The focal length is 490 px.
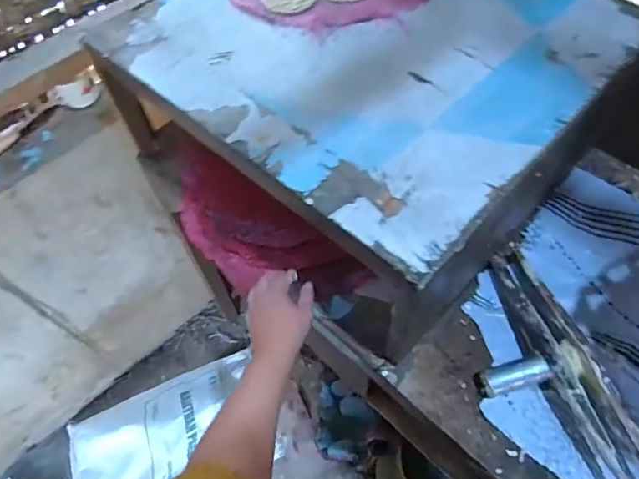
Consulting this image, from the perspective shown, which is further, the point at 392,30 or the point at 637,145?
the point at 637,145

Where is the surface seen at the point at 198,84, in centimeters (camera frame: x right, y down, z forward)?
(-15.6, -19.8, 61.9)

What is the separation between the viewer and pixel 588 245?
741 mm

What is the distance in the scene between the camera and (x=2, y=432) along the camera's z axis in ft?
3.831

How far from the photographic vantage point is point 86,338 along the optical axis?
1.194 metres

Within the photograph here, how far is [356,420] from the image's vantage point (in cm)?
125.1

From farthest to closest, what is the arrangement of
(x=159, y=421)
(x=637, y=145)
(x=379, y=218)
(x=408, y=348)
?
1. (x=159, y=421)
2. (x=637, y=145)
3. (x=408, y=348)
4. (x=379, y=218)

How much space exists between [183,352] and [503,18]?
1.227 metres

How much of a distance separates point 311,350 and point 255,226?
71.6cm

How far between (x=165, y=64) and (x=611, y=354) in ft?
2.296

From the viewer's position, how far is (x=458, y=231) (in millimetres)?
483

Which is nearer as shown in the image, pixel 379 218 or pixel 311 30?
pixel 379 218

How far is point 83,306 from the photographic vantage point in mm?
1121

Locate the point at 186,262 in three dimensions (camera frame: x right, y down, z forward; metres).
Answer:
(-0.359, 0.062, 1.299)

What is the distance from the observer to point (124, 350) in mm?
1316

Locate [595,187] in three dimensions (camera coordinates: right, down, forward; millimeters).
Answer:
(434, -82, 784)

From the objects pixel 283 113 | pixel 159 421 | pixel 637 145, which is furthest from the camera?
pixel 159 421

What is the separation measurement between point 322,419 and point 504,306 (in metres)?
0.748

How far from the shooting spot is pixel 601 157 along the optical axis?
80.4 cm

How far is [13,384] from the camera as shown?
1.113 m

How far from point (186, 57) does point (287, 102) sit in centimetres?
16.3

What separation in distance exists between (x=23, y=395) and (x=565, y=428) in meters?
1.174
